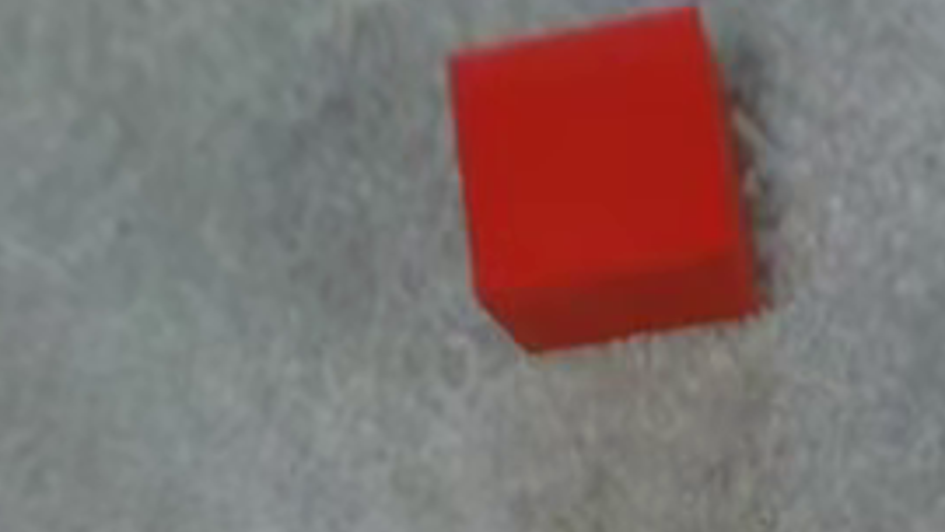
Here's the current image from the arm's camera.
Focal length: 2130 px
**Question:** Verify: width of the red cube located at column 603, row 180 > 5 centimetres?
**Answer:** No

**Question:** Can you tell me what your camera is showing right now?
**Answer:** A single plain red cube is resting at a slight angle on a mottled grey surface.

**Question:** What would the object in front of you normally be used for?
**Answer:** Probably stacking, building or play

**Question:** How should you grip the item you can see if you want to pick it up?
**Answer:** Line the gripper up with two opposite flat sides and close it squarely on them.

